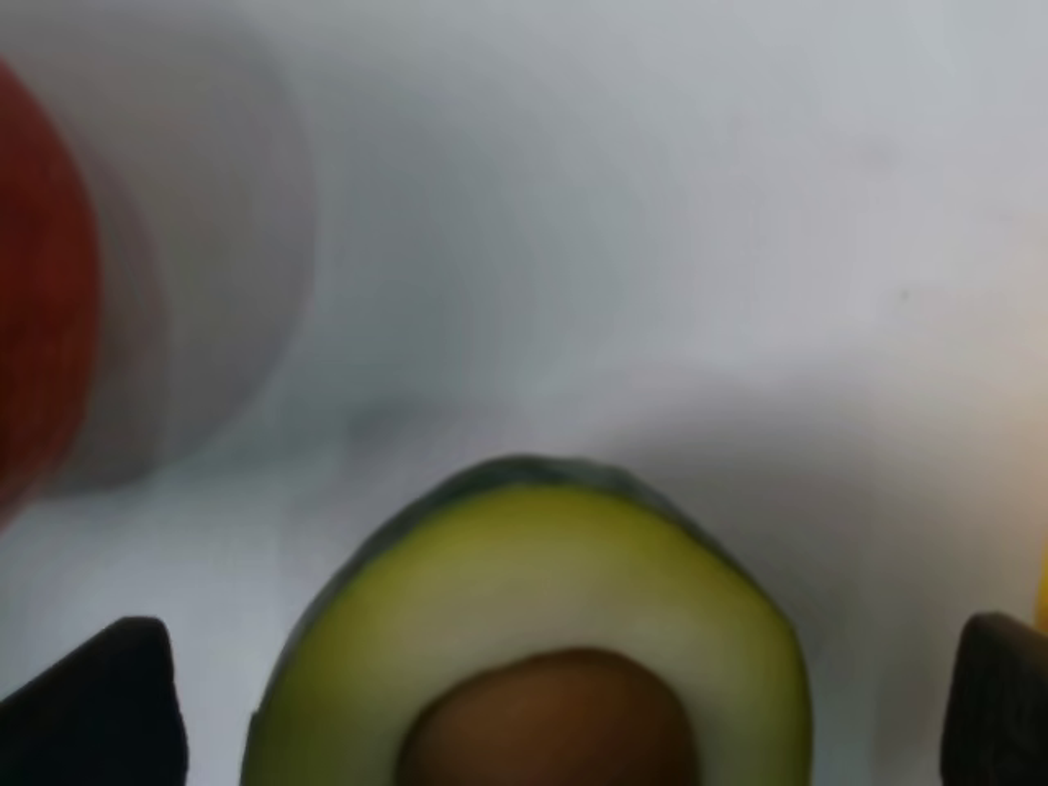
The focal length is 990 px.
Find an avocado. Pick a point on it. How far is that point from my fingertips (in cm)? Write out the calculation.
Where the fingertips would meet: pixel (548, 643), depth ≈ 12.0 cm
Avocado: pixel (536, 564), depth ≈ 10.8 cm
Ahead = object depth - fingertip depth = 10.8 - 12.0 = -1.2 cm
Right of the fingertips ≈ -0.2 cm
Down from the fingertips ≈ -1.2 cm
Total distance = sqrt(ahead^2 + right^2 + down^2) = sqrt((-1.2)^2 + (-0.2)^2 + (-1.2)^2) = 1.7 cm
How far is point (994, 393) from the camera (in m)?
0.142
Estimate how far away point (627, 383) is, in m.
0.146
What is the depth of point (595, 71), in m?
0.135
